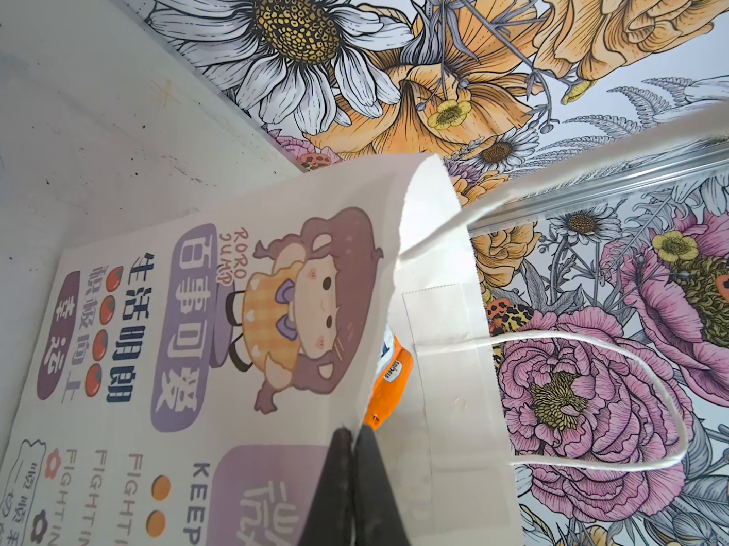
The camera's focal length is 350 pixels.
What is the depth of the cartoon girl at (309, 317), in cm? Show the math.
Actual span ~ 6.2 cm
Opposite edges: (283, 236), (333, 389)
Span in the image = sqrt((333 - 283)**2 + (389 - 236)**2) = 161 px
Distance = focal length * actual span / span in the image = 350 * 6.2 / 161 = 13.5 cm
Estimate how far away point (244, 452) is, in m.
0.122
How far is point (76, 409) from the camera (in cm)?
18.3
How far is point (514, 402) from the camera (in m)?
0.698
